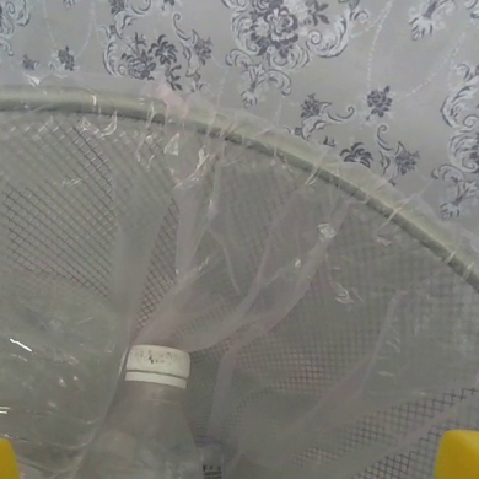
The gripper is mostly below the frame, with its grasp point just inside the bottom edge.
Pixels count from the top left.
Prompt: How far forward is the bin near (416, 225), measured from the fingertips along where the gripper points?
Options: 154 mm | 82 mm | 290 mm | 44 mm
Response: 82 mm

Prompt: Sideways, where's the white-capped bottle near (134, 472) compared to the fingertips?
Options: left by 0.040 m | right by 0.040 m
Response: left by 0.040 m

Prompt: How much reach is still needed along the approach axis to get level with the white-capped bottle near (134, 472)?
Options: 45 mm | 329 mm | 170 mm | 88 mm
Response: 88 mm

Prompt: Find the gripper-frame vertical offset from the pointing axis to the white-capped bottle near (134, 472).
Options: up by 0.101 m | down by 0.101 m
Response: down by 0.101 m

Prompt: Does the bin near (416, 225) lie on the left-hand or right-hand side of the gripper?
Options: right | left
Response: right

